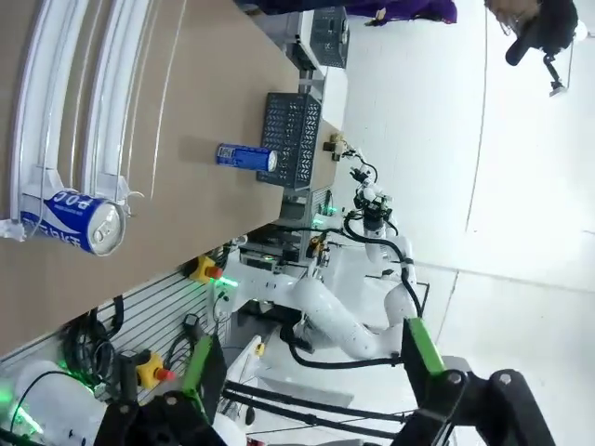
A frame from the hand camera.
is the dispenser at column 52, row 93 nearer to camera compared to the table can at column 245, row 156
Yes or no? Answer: Yes.
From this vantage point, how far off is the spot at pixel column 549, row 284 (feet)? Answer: 12.4
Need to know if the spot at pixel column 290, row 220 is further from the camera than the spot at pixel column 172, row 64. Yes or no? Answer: Yes.
